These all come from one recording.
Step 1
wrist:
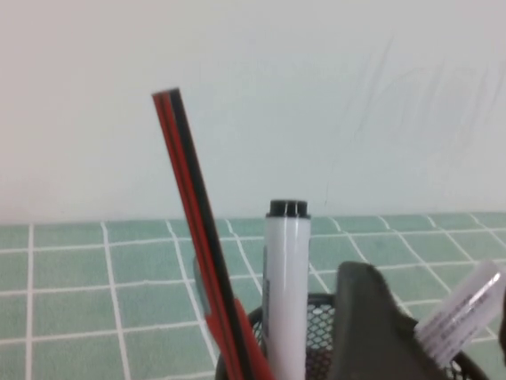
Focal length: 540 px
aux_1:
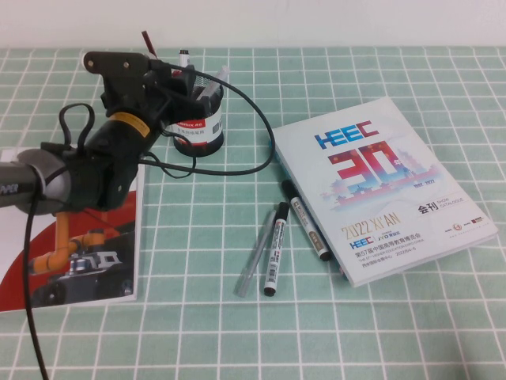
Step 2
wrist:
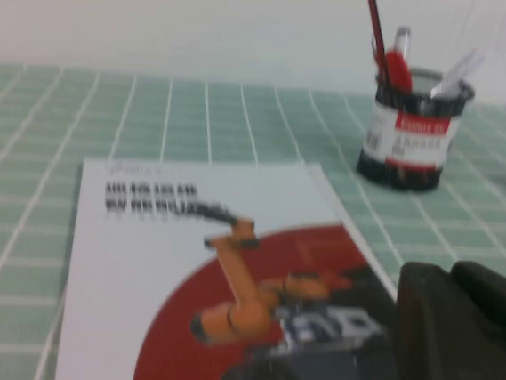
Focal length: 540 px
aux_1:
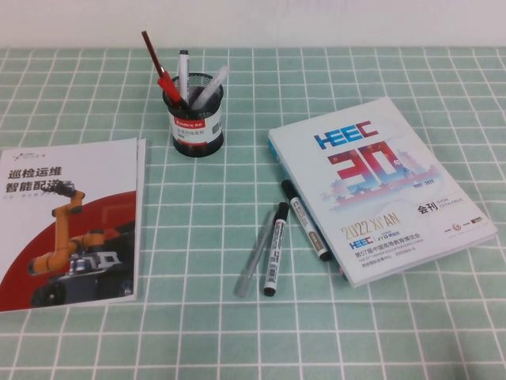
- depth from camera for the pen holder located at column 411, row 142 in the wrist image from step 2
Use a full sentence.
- The distance between the lens and the pen holder located at column 411, row 142 in the wrist image from step 2 is 21.1 in.
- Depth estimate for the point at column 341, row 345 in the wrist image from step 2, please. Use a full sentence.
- The scene depth at the point at column 341, row 345 in the wrist image from step 2 is 13.6 in.
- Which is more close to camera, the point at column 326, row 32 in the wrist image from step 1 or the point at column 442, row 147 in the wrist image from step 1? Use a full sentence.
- When the point at column 326, row 32 in the wrist image from step 1 and the point at column 442, row 147 in the wrist image from step 1 are compared by distance to the camera, the closer is the point at column 326, row 32 in the wrist image from step 1.
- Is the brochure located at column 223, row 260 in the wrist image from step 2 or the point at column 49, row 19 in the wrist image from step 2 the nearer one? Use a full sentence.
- Looking at the brochure located at column 223, row 260 in the wrist image from step 2 and the point at column 49, row 19 in the wrist image from step 2, what sits nearer the lens is the brochure located at column 223, row 260 in the wrist image from step 2.
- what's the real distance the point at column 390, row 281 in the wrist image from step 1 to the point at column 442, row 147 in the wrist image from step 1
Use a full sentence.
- Measured in 3D, the distance from the point at column 390, row 281 in the wrist image from step 1 to the point at column 442, row 147 in the wrist image from step 1 is 5.7 in.
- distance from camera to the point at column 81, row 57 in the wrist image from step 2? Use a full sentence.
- The point at column 81, row 57 in the wrist image from step 2 lies at roughly 30.4 in from the camera.
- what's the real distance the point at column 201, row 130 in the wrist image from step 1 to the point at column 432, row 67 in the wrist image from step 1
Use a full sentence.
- The distance from the point at column 201, row 130 in the wrist image from step 1 to the point at column 432, row 67 in the wrist image from step 1 is 7.8 in.
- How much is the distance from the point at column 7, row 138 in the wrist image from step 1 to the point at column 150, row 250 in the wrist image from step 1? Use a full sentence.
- distance from the point at column 7, row 138 in the wrist image from step 1 to the point at column 150, row 250 in the wrist image from step 1 is roughly 5.1 in
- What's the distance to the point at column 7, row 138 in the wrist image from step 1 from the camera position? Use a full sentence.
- The distance from the camera to the point at column 7, row 138 in the wrist image from step 1 is 15.0 in.
